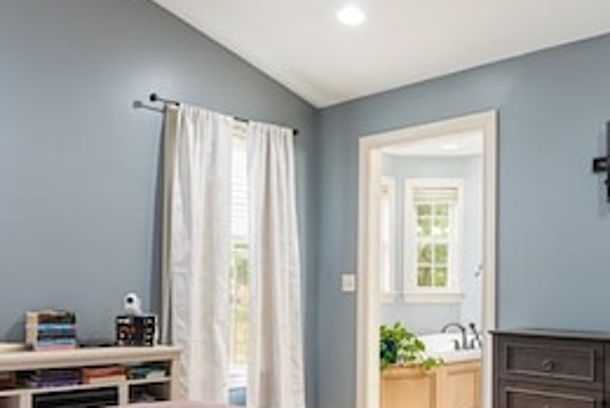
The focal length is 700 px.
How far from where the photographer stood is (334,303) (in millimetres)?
5425

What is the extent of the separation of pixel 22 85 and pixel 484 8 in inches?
104

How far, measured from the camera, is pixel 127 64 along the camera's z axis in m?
4.45

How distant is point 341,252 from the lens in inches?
214

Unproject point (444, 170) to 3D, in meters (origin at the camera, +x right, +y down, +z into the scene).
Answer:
(1.38, -0.31, 7.12)

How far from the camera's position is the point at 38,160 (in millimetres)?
3981

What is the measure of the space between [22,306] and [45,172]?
78 centimetres

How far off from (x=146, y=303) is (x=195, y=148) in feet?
3.48

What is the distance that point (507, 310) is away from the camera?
4.39 m

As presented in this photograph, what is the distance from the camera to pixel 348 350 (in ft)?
17.2

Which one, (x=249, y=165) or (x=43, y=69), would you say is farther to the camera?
(x=249, y=165)

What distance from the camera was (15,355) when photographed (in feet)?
11.2

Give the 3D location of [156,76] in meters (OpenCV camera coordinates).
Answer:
(-0.97, -0.80, 4.59)

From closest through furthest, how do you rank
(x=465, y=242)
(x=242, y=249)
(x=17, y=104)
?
(x=17, y=104)
(x=242, y=249)
(x=465, y=242)

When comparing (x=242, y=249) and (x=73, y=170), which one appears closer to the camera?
(x=73, y=170)

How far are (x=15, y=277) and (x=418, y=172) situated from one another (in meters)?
4.35

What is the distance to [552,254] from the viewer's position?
13.9 ft

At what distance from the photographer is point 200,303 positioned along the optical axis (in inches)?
177

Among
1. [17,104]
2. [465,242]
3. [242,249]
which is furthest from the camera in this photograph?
[465,242]

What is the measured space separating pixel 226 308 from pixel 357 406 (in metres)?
1.34

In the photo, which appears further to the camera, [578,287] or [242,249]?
[242,249]

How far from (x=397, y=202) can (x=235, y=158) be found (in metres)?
2.42

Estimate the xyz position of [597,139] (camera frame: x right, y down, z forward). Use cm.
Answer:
(166, -35, 414)
